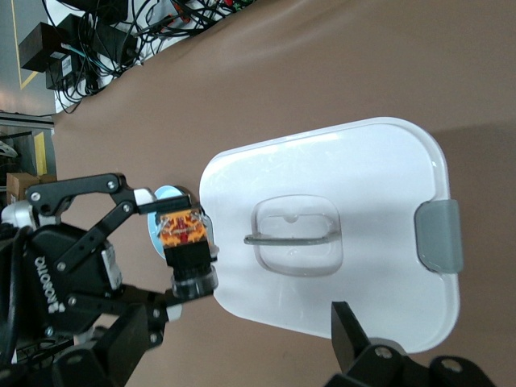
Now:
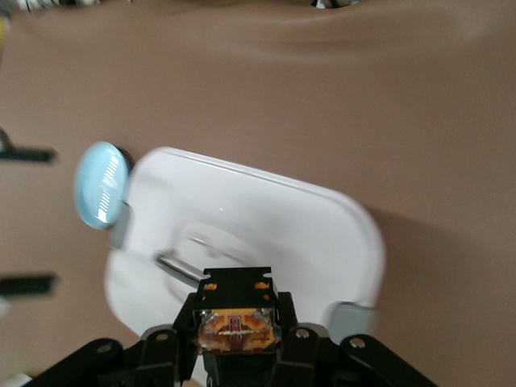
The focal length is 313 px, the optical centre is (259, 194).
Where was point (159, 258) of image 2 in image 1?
[247, 238]
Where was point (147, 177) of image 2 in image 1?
[212, 183]
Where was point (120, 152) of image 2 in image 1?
[178, 189]
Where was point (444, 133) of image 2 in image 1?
[458, 39]
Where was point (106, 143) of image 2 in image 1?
[163, 186]
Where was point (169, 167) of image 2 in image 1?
[227, 166]
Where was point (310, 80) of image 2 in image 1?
[317, 53]
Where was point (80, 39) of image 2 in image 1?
[111, 114]
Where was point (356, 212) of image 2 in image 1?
[403, 123]
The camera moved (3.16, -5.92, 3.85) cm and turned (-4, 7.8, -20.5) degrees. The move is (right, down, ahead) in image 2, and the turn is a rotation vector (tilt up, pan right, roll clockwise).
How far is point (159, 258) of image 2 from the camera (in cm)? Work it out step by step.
Same point in image 1: (247, 238)
Lens distortion: small
Without the rotation = (247, 238) rotated by (4, -7.8, 20.5) degrees = (194, 202)
Shift in y = 202 - 258 = -56 px
Pixels from centre = 202 - 194 = 8 px
Depth = (focal length × move down - pixels from centre × move ahead) / shift = (313 × (-5.92) - 8 × 3.85) / (-56) = (-1852.96 - 30.8) / (-56) = -1883.76 / (-56) = 33.6 cm
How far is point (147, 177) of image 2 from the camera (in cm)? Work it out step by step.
Same point in image 1: (212, 183)
Lens distortion: small
Without the rotation = (212, 183) rotated by (4, -7.8, 20.5) degrees = (179, 137)
Shift in y = 137 - 177 = -40 px
Pixels from centre = 137 - 194 = -57 px
Depth = (focal length × move down - pixels from centre × move ahead) / shift = (313 × (-5.92) - (-57) × 3.85) / (-40) = (-1852.96 - (-219.45)) / (-40) = -1633.51 / (-40) = 40.8 cm
